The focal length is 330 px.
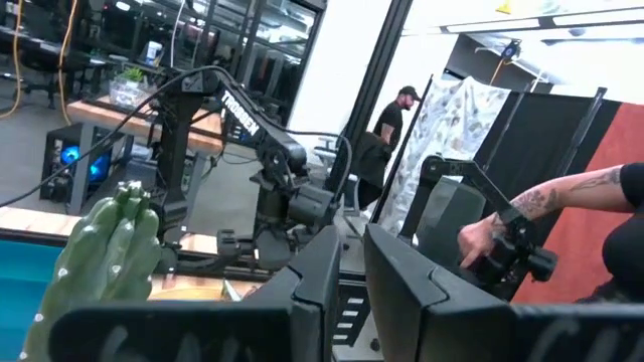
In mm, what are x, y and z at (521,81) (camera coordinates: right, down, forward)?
(2861, -1478, 4677)

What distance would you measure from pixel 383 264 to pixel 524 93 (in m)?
2.57

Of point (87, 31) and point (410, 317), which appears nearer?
point (410, 317)

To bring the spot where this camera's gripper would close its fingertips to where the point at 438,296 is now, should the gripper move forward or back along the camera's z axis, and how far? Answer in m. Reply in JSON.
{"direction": "back", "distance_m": 0.048}

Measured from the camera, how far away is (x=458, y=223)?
2.30m

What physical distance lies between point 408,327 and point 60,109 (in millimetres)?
4973

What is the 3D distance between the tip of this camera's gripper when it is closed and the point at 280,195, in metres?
0.46

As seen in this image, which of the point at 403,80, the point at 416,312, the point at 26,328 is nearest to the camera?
the point at 416,312

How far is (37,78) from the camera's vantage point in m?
3.57

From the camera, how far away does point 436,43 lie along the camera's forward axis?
3874 millimetres

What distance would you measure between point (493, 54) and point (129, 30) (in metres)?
5.07

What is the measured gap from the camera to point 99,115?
1682 millimetres

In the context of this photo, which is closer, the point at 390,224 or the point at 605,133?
the point at 605,133

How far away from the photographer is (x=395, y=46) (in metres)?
0.70

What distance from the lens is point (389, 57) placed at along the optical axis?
2.301 feet

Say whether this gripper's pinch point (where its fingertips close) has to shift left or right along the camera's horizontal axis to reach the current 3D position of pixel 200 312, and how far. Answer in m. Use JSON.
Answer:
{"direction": "left", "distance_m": 0.024}

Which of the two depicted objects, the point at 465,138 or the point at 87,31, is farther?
the point at 87,31

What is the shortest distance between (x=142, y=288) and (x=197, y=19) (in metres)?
4.08

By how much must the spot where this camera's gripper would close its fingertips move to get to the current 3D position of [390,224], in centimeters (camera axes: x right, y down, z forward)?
(64.8, 38.4, 310.9)

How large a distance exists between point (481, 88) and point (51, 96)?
14.980 ft

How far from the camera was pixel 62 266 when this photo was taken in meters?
0.21

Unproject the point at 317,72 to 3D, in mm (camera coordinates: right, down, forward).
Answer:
(-97, -1596, 4679)

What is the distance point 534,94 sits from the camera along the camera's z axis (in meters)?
2.12

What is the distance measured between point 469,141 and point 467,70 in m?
3.16

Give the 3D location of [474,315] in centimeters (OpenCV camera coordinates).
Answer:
(2.0, 1.8, 4.4)

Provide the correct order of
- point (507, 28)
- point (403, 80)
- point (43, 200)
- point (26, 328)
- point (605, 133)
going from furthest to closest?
1. point (403, 80)
2. point (507, 28)
3. point (43, 200)
4. point (605, 133)
5. point (26, 328)

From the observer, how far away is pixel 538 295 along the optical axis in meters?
1.72
